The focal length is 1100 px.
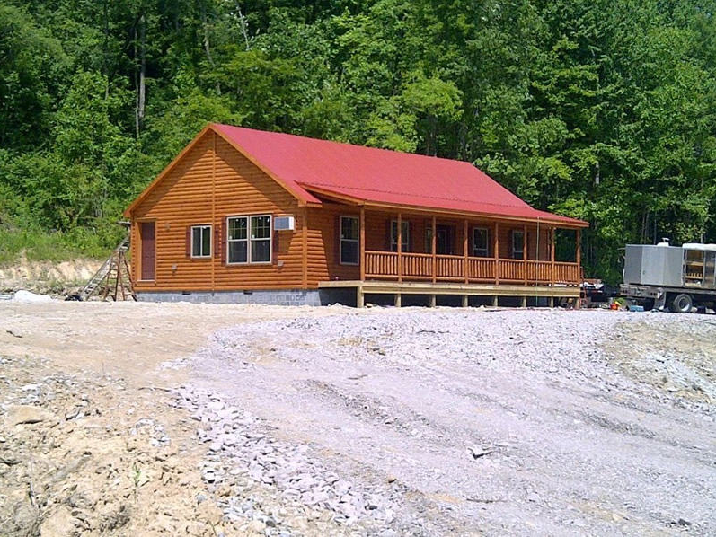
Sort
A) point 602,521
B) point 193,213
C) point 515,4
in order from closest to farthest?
point 602,521 < point 193,213 < point 515,4

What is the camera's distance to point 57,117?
4984cm

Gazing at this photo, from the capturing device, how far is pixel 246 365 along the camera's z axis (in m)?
16.3

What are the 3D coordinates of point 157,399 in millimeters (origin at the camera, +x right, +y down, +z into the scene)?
(-2474, 1614, 13522)

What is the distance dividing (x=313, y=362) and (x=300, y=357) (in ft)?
1.22

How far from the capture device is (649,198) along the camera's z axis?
1956 inches

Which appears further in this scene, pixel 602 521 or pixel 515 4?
pixel 515 4

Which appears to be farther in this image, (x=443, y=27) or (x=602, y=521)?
(x=443, y=27)

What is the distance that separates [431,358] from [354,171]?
1467cm

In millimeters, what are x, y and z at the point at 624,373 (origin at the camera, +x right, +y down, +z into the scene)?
(4297, 1686, 17642)

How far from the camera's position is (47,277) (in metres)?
37.5

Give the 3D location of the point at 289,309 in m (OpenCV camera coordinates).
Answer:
(-1.60, 0.96, 25.72)

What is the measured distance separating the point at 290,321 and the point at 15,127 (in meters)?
35.6

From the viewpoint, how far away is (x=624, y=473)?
12197 mm

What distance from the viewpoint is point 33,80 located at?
2038 inches

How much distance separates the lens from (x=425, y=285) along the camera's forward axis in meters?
29.4

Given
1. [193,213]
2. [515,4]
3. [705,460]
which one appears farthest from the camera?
[515,4]

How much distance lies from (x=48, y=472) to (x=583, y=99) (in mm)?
41580

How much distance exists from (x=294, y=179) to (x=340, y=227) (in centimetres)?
186

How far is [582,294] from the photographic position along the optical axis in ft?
126

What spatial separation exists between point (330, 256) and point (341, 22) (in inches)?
1222

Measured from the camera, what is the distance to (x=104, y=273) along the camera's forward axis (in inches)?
1367
